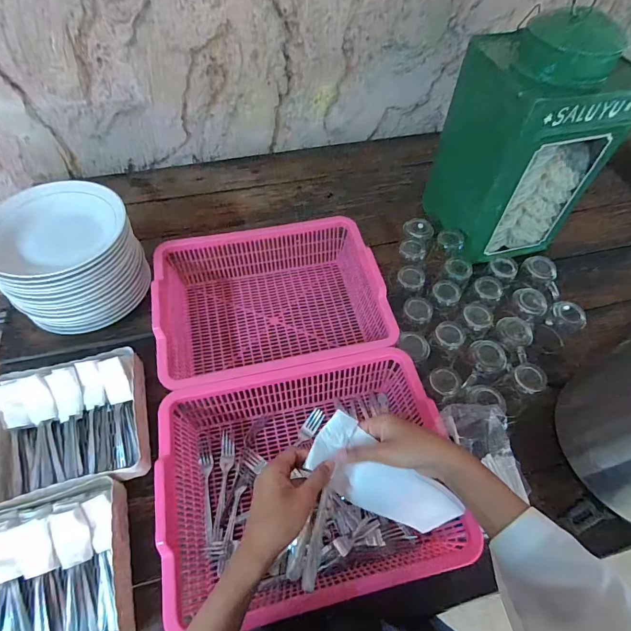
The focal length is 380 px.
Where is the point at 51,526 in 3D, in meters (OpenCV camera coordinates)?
(-0.348, 0.281, 0.485)

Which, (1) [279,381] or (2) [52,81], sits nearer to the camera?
(1) [279,381]

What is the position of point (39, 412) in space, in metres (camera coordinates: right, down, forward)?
(-0.438, 0.157, 0.596)

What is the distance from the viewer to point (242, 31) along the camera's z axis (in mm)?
853

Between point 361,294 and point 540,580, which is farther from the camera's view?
point 361,294

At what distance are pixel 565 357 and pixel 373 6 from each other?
855 millimetres

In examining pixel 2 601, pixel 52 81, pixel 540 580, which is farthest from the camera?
pixel 52 81

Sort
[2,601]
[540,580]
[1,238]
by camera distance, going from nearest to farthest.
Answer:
[540,580]
[2,601]
[1,238]

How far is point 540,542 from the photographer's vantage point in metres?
0.333

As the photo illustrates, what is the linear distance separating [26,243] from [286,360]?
18.65 inches

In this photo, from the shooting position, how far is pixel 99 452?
586 mm

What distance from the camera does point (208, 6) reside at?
80.2 centimetres

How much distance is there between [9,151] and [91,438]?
0.801 m

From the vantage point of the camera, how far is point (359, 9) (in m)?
0.873

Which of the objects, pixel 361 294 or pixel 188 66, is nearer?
pixel 361 294

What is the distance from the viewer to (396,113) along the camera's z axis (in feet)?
3.675

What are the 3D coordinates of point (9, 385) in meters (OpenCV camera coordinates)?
(-0.476, 0.113, 0.591)

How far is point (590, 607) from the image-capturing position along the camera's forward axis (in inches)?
11.56

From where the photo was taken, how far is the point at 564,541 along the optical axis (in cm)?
32.4

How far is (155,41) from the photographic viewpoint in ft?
2.744

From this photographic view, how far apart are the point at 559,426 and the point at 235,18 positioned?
97.7 centimetres

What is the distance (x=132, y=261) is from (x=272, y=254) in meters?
0.272

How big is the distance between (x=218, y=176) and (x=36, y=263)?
1.672 feet
